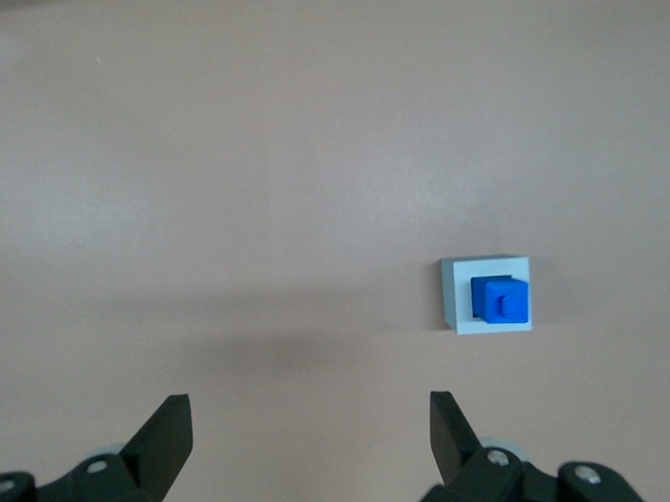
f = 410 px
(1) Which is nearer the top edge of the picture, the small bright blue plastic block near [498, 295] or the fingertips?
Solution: The small bright blue plastic block near [498, 295].
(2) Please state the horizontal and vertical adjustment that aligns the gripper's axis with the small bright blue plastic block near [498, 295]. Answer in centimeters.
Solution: Right 18.0 centimeters, down 3.0 centimeters.
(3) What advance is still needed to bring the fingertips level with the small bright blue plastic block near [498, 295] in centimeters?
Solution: 27.8 centimeters.
